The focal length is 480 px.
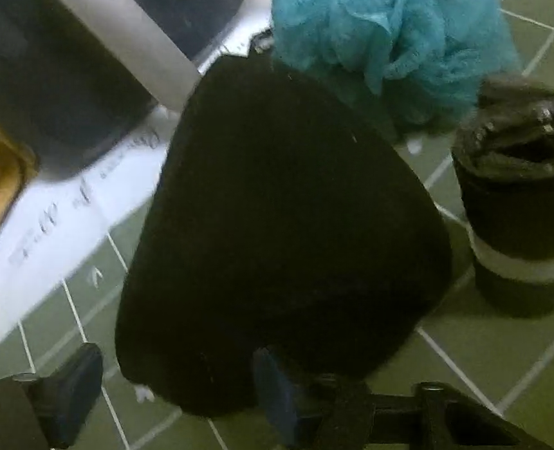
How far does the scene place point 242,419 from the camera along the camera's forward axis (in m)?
0.20

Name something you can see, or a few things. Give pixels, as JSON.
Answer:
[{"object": "black cloth pouch", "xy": [280, 235]}]

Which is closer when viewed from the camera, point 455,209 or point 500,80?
point 500,80

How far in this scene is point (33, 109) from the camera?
30.1 cm

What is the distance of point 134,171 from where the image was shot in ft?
1.09

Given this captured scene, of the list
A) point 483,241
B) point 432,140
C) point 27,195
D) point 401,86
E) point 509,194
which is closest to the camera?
point 509,194

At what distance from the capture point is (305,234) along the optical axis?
0.14m

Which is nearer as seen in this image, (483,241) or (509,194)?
(509,194)

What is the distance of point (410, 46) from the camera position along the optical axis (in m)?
0.18

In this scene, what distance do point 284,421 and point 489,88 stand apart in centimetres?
11.7

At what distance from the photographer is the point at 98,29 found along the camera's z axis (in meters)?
0.24

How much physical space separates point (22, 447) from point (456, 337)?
16.3cm

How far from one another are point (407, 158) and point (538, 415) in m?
0.14

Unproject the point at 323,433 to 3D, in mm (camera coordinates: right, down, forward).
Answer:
(9, 36, 78)

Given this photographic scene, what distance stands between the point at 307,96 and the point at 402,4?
0.07 m

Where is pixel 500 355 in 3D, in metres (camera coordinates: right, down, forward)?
(0.089, 0.048, 0.168)

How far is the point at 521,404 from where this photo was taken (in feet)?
0.51

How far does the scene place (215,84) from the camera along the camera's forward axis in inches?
5.55
